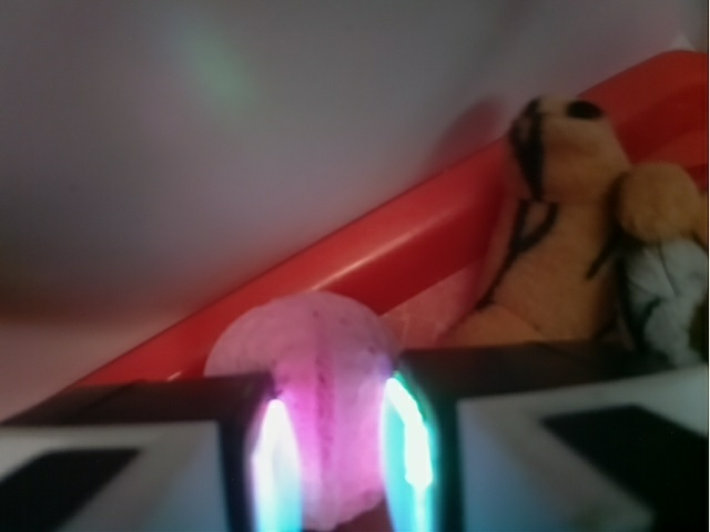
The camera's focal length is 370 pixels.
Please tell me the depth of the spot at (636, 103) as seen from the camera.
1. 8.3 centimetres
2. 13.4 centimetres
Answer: 1
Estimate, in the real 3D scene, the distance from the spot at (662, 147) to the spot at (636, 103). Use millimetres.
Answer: 18 millimetres.
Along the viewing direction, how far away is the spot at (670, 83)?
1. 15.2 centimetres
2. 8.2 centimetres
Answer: 2
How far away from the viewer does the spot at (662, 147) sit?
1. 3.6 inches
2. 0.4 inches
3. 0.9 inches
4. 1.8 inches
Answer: 1
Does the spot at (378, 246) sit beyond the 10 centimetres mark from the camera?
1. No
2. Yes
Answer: 1
